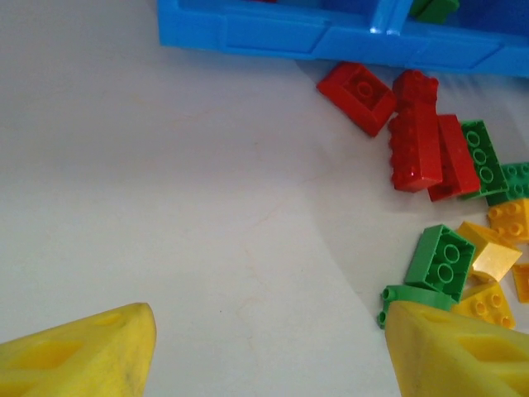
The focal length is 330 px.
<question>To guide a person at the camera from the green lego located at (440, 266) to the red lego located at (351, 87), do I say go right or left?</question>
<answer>left</answer>
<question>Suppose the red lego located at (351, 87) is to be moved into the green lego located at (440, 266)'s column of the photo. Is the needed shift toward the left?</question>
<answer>no</answer>
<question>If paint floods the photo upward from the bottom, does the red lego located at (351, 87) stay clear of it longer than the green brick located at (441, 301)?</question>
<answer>yes</answer>
